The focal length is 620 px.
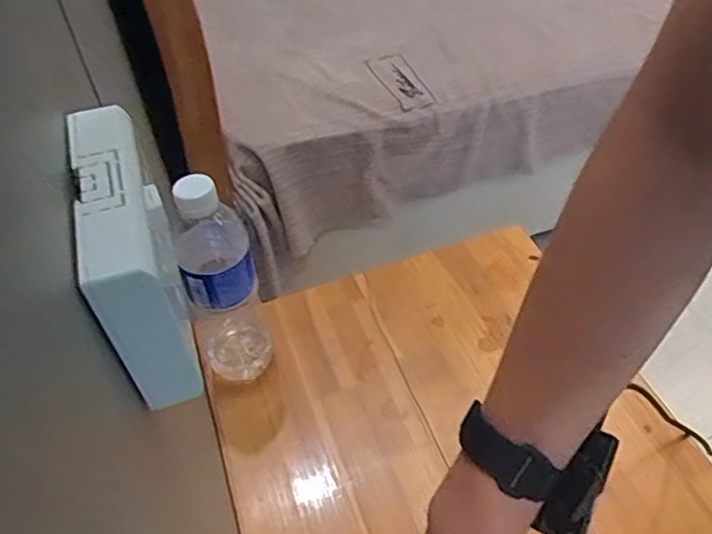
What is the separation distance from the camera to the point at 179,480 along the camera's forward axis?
0.55 m

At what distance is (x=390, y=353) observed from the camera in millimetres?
648

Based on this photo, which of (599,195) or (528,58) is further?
(528,58)

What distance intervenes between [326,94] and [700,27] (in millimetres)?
895

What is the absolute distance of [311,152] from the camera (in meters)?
1.07

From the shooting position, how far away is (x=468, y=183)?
1251 mm

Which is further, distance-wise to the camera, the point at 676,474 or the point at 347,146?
the point at 347,146

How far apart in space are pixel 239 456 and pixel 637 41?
3.587 ft

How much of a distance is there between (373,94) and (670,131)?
879 mm

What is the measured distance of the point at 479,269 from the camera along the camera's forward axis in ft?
2.37

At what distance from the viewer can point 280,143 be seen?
1050mm

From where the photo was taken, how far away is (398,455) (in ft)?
1.86

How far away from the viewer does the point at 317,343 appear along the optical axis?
0.65m

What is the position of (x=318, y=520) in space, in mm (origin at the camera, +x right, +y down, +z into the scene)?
(-32, 217, 533)

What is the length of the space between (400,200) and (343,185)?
0.456 ft

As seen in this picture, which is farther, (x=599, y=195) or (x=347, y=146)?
(x=347, y=146)

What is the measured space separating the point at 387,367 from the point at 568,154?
83.1cm

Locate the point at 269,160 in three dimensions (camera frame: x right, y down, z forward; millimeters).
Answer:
(-147, -182, 1060)

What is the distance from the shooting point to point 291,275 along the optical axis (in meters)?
1.24

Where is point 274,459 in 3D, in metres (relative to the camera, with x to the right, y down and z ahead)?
(-0.074, 0.176, 0.567)

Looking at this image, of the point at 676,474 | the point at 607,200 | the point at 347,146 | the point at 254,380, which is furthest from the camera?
the point at 347,146

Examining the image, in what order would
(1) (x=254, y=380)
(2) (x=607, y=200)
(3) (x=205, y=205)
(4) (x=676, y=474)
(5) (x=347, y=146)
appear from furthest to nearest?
(5) (x=347, y=146) → (1) (x=254, y=380) → (4) (x=676, y=474) → (3) (x=205, y=205) → (2) (x=607, y=200)

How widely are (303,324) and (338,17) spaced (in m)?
0.97
